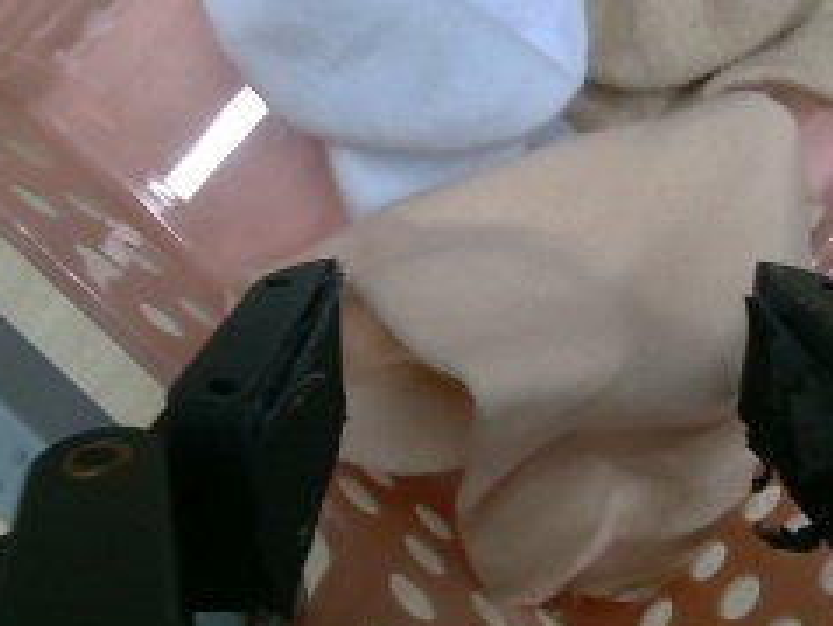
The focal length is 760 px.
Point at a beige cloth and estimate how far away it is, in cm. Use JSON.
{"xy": [544, 323], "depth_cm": 10.7}
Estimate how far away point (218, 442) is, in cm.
6.6
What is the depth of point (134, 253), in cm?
14.6
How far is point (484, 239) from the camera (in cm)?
11.2
